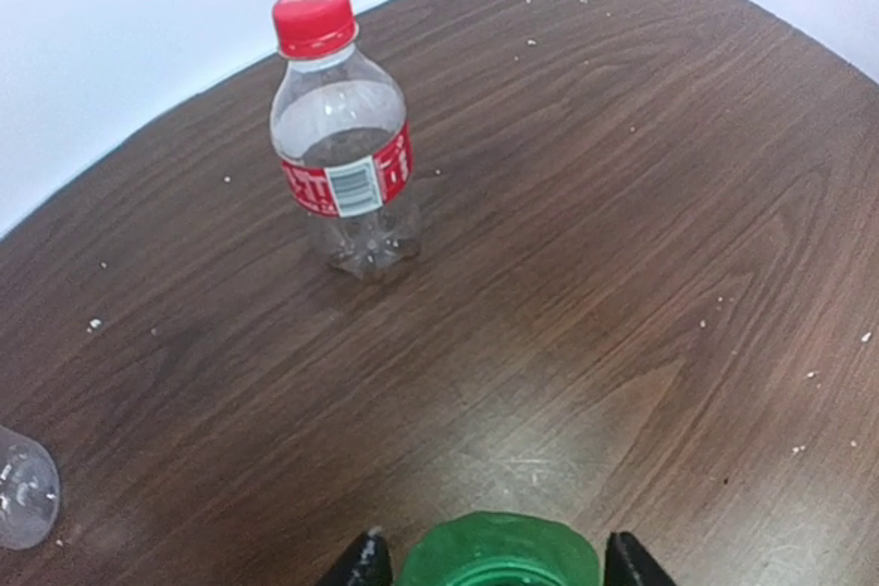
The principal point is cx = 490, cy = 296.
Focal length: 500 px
How would the fingertips need to move, in inches along the camera axes x right, y down, z forward, to reach the red label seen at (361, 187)? Give x, y, z.

[-2.2, -3.9, 4.5]

